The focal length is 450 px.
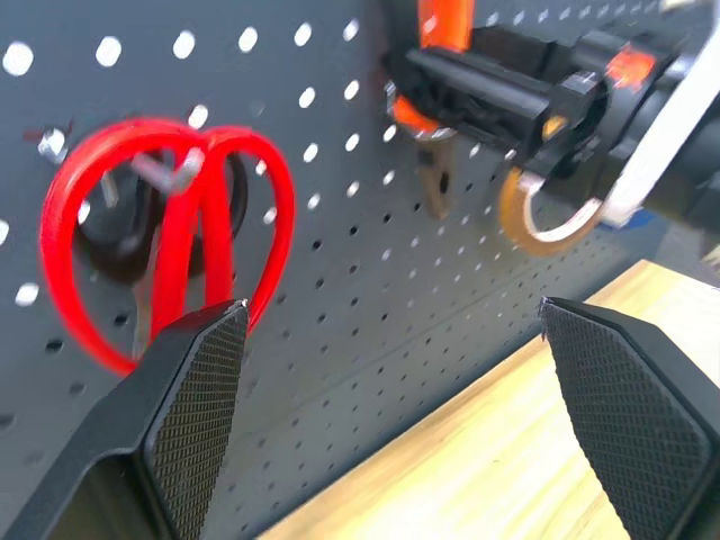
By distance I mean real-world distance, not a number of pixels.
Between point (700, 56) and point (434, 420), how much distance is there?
31.2 cm

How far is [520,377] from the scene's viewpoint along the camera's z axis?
1.346ft

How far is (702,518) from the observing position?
0.207 feet

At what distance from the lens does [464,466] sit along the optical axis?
0.337 metres

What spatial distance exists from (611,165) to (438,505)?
0.871 feet

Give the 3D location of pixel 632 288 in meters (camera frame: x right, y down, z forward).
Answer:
(0.326, 0.020, 0.525)

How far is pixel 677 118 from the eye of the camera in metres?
0.123

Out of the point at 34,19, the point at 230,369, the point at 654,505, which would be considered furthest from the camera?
the point at 34,19

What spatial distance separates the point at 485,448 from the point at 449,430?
0.031 m

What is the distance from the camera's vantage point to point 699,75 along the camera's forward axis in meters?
0.118

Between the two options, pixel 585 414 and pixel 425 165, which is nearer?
pixel 585 414

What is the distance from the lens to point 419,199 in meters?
0.240

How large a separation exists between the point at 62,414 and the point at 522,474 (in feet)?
1.002

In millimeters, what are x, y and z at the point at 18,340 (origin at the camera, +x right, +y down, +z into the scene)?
(-116, 23, 149)

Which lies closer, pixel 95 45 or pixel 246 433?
pixel 95 45

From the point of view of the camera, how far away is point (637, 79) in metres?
0.130

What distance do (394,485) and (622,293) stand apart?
0.367 meters

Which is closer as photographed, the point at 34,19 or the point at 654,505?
the point at 654,505

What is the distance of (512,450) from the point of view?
0.350 metres

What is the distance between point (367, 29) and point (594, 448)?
0.165 meters

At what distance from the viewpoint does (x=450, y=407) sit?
0.381 m

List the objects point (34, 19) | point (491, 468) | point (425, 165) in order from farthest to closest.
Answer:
point (491, 468) → point (425, 165) → point (34, 19)

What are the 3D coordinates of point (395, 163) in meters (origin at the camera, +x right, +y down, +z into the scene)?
(0.017, -0.053, 0.217)
